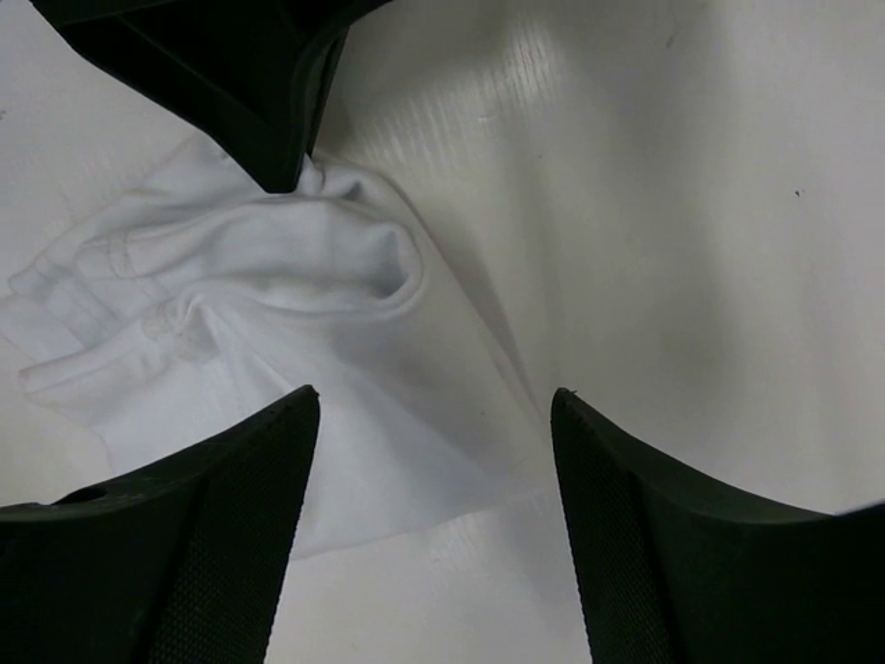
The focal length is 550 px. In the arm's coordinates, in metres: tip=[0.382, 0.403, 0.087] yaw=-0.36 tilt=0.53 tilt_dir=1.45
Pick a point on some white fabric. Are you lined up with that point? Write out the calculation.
White fabric: pixel (210, 296)
Spot straight below the gripper: (462, 326)
Offset right in the picture ≈ -0.089 m
Offset up in the picture ≈ 0.014 m
Picture right, in the arm's axes = (cos(yaw), sin(yaw)) = (cos(-0.36), sin(-0.36)) = (0.936, -0.352)
Picture up, in the arm's axes = (-sin(yaw), cos(yaw)) = (0.352, 0.936)
Move = offset right × picture right + offset up × picture up = -0.089 × (0.936, -0.352) + 0.014 × (0.352, 0.936) = (-0.078, 0.044) m
Target = tip + move = (0.382, 0.403) + (-0.078, 0.044) = (0.304, 0.447) m
Distance to move = √((-0.078)² + 0.044²) = 0.090 m
Lined up (within 0.02 m)? 0.090 ≥ 0.02, so no
